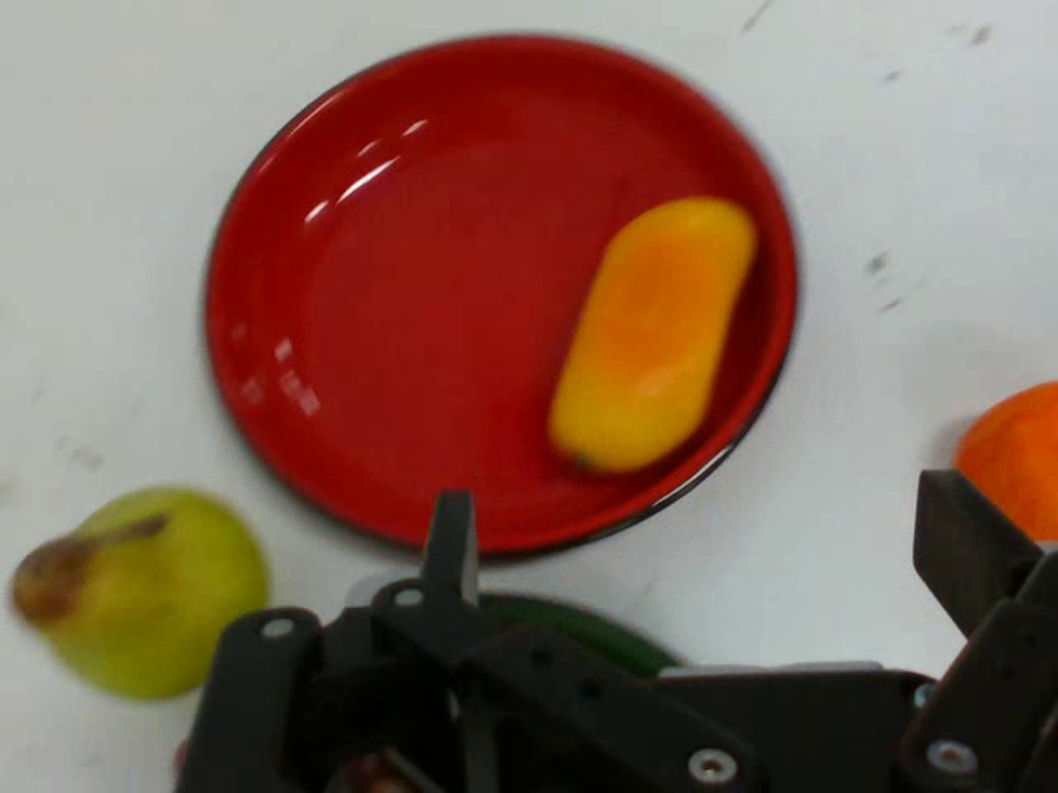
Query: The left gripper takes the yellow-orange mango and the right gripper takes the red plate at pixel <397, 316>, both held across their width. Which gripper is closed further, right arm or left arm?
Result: Left arm
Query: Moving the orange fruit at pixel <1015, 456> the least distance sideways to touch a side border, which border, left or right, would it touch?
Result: Right
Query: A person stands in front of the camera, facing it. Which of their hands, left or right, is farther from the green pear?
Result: Left
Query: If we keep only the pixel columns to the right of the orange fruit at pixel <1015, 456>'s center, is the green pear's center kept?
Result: No
